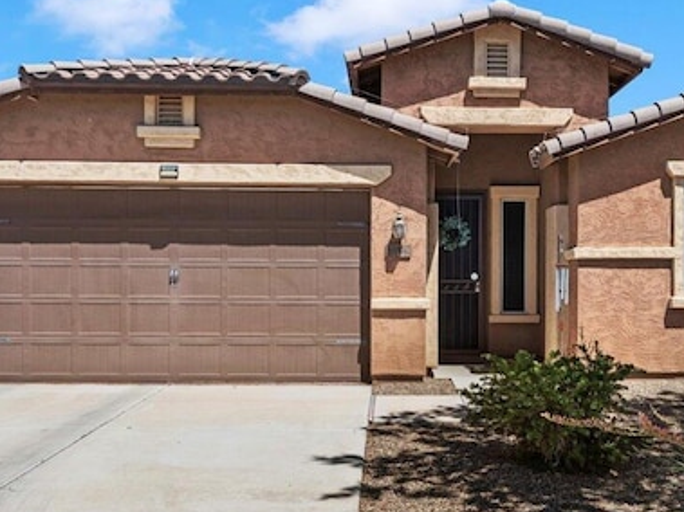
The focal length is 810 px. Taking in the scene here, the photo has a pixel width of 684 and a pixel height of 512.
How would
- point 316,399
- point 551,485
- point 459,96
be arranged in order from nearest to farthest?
1. point 551,485
2. point 316,399
3. point 459,96

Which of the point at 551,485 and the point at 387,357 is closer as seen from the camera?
the point at 551,485

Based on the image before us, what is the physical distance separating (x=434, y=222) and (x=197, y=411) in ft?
14.4

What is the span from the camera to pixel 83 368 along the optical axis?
1111 cm

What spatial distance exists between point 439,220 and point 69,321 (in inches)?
224

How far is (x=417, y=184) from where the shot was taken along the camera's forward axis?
35.6 feet

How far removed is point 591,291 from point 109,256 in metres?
6.51

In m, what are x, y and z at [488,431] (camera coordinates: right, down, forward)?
(1.35, 1.62, 7.36)

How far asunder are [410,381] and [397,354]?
0.42 metres

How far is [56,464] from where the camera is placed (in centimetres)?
697

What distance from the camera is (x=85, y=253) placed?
438 inches

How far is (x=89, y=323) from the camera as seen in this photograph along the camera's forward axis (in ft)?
36.4

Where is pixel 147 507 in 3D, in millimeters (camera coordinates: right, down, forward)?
(-1363, 1769, 5775)

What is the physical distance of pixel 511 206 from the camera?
43.3 ft

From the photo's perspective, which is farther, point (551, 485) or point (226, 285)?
point (226, 285)

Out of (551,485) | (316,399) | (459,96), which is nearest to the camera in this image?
(551,485)

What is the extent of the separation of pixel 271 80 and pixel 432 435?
16.4 feet

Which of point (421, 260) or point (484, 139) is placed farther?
point (484, 139)

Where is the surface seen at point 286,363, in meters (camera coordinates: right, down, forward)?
(-0.75, 1.45, 11.00)

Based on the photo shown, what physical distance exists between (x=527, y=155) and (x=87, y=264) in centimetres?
698

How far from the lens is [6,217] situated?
1120cm

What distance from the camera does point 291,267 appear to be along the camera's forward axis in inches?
433

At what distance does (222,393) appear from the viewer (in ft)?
33.9
